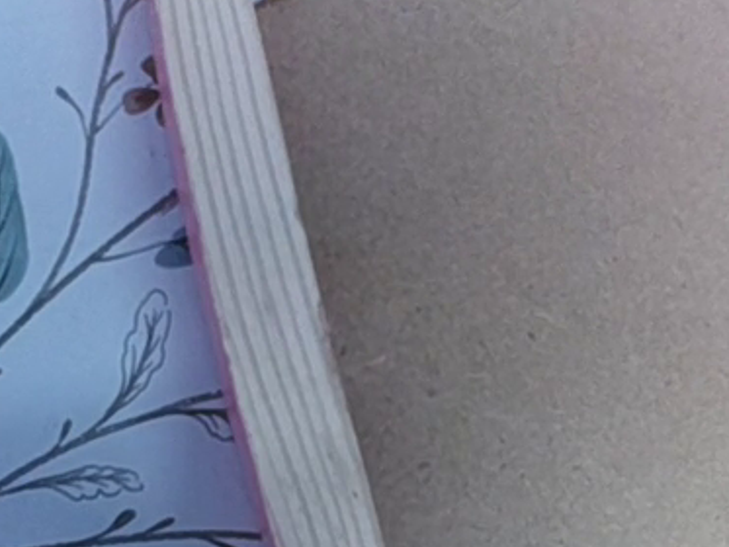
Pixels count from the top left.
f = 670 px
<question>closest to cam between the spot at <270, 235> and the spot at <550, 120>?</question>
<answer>spot at <270, 235></answer>
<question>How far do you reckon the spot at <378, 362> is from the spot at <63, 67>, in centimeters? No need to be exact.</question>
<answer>7</answer>
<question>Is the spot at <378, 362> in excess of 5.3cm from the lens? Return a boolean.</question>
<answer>True</answer>
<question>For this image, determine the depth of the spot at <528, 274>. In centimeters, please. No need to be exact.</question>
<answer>11</answer>
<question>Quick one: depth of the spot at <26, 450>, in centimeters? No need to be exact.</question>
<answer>9</answer>
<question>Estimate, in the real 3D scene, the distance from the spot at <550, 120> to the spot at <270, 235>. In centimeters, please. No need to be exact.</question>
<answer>6</answer>
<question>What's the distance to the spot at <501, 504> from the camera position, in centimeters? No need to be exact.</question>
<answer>10</answer>
